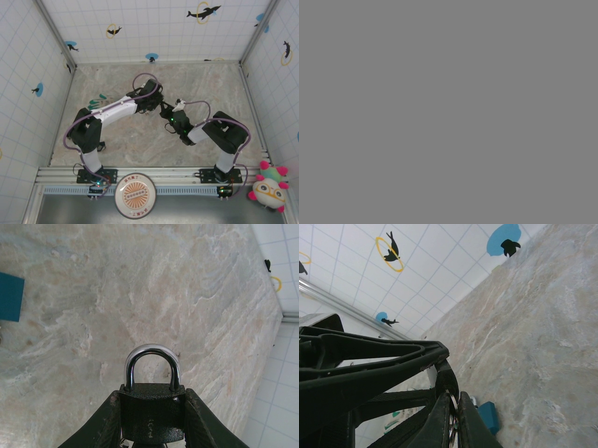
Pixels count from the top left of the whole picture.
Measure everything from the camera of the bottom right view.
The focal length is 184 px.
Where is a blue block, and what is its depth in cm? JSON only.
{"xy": [489, 416], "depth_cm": 21.2}
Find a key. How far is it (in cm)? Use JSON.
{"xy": [452, 400], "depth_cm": 8.8}
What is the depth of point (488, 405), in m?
0.223
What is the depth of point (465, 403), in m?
0.078
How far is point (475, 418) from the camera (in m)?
0.066
